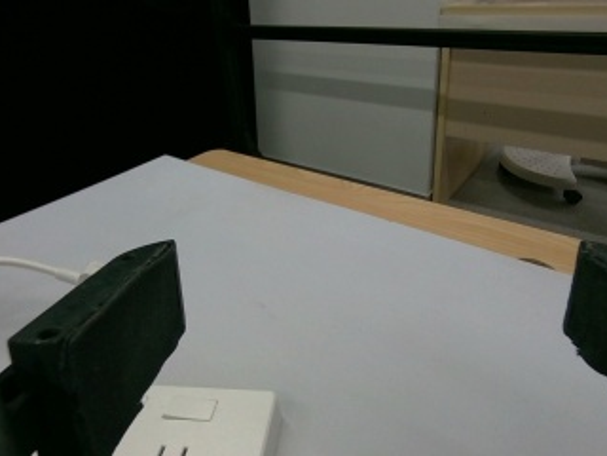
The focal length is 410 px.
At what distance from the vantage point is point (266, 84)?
1.738 m

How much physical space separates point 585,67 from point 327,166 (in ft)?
3.182

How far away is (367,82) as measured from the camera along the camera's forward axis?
4.800ft

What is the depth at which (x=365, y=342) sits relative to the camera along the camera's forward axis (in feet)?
0.992

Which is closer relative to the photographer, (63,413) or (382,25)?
(63,413)

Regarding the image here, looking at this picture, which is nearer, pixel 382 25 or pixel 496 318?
pixel 496 318

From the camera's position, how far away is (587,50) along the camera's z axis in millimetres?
741

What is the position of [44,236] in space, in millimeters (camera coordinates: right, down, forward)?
(-291, 10, 487)

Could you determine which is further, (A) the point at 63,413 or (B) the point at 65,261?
(B) the point at 65,261

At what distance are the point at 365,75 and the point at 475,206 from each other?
643mm

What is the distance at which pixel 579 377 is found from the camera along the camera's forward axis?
255 mm

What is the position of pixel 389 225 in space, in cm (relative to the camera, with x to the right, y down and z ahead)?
(9.2, -0.3, 43.3)

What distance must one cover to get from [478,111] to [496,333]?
1176 millimetres

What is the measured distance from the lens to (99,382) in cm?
6.7

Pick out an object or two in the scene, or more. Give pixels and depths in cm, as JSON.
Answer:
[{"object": "strip", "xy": [203, 420], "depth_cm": 23.7}]

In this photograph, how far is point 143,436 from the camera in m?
0.234

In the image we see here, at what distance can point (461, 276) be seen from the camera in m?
0.352

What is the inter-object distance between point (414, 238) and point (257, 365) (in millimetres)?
203
